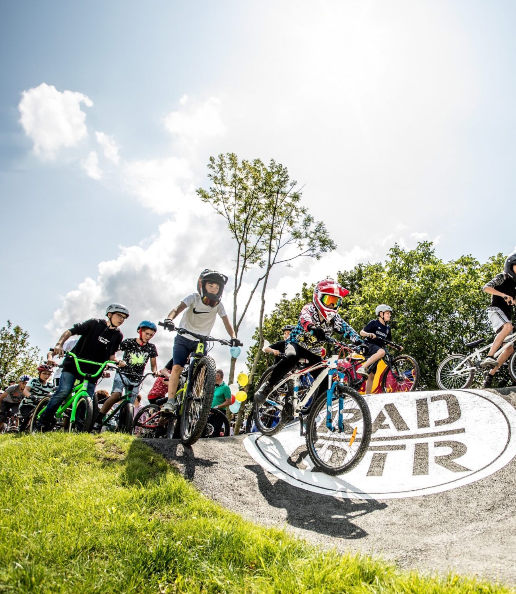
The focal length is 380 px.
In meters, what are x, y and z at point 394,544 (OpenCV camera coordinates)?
(1.20, 2.19, 3.31)

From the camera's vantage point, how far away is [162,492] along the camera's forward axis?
3658mm

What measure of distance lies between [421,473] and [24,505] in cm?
474

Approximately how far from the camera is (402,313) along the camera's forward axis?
841 inches

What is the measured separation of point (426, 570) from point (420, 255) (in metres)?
24.4

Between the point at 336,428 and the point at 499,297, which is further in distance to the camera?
the point at 499,297

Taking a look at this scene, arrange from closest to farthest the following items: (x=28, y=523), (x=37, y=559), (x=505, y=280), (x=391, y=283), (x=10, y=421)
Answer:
(x=37, y=559)
(x=28, y=523)
(x=505, y=280)
(x=10, y=421)
(x=391, y=283)

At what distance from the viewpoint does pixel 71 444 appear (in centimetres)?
488

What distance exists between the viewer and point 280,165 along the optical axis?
61.9 ft

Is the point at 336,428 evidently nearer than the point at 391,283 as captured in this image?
Yes

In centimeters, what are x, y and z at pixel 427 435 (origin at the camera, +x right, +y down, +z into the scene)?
(284, 232, 635)

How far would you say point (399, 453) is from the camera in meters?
5.93

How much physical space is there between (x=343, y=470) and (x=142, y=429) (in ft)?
15.0

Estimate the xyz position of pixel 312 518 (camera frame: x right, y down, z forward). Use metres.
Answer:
(0.59, 2.39, 4.03)

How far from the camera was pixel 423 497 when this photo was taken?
14.7ft

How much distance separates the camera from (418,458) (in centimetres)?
565

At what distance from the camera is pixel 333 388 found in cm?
519

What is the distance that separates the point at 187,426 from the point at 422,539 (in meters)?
3.51

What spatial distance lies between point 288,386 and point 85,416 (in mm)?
3475

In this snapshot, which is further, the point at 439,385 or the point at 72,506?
the point at 439,385

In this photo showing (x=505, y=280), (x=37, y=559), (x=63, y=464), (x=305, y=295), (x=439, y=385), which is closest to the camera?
(x=37, y=559)

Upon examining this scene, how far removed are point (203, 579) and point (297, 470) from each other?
11.1 ft

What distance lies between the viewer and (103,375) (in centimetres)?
692
